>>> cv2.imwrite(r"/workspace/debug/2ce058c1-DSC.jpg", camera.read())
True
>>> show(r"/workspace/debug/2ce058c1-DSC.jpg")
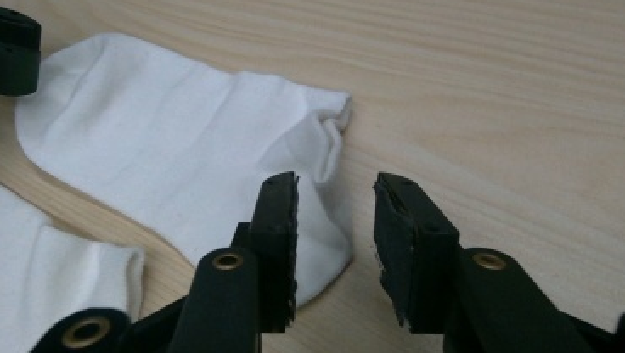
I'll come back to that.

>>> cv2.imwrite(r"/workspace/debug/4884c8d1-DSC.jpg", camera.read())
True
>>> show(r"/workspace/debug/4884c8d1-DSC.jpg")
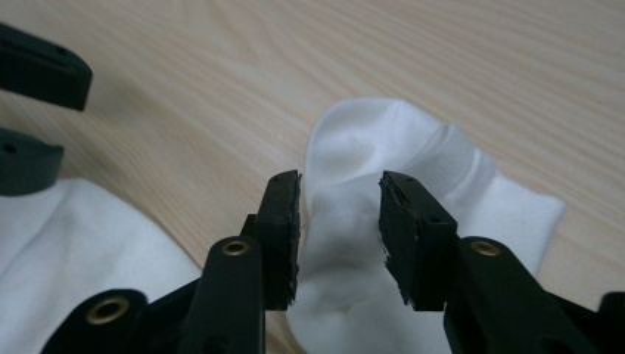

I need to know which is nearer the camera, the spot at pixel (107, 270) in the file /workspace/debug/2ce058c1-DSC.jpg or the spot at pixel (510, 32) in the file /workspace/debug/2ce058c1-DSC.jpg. spot at pixel (107, 270) in the file /workspace/debug/2ce058c1-DSC.jpg
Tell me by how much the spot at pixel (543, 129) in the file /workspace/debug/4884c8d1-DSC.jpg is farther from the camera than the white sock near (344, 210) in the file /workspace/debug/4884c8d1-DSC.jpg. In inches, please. 2.2
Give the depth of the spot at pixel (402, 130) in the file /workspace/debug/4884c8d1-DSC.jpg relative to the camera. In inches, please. 4.8
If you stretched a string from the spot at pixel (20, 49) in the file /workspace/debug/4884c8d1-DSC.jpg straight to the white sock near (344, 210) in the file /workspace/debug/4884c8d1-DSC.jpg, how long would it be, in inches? 4.9
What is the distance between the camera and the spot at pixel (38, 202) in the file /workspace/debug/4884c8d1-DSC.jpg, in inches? 5.2
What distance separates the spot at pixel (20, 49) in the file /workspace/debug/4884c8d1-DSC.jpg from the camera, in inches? 4.4
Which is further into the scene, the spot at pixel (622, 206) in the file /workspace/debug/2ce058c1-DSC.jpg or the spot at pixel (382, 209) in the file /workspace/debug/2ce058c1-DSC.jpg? spot at pixel (622, 206) in the file /workspace/debug/2ce058c1-DSC.jpg
